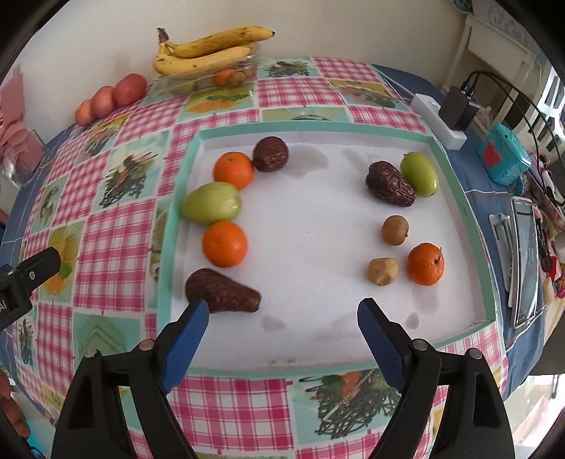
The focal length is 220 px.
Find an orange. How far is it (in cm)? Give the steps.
Pixel: (224, 241)
Edge pixels: (224, 221), (224, 267)
Size in the image = 267 - 221 = 46 px
Actual size ≈ 3.4 cm
Depth = focal length · actual size / size in the image = 220 · 3.4 / 46 = 16.3 cm
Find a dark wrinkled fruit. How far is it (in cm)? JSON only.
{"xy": [385, 182], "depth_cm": 16.9}
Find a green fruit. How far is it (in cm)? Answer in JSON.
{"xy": [416, 168], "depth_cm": 17.2}
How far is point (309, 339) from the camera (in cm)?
14.9
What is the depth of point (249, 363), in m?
0.14
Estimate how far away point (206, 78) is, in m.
0.26
